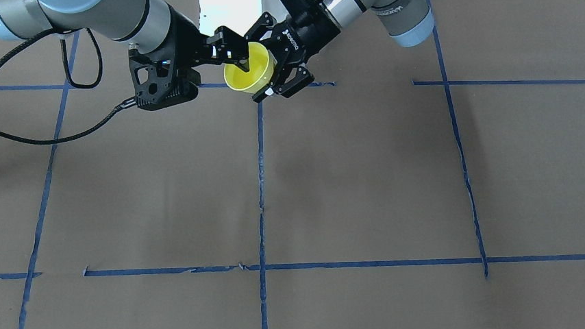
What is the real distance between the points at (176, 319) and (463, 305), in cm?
49.1
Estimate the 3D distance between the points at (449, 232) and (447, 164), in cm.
14.7
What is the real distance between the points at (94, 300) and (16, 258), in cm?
16.2
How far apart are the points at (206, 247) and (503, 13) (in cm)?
88.3
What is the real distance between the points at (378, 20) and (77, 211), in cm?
76.5
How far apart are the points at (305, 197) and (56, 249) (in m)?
0.454
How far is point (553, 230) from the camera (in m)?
0.890
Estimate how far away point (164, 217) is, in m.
0.867
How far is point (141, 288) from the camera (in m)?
0.812
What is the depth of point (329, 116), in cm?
97.1
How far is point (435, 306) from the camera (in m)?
0.820
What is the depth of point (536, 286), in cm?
84.4
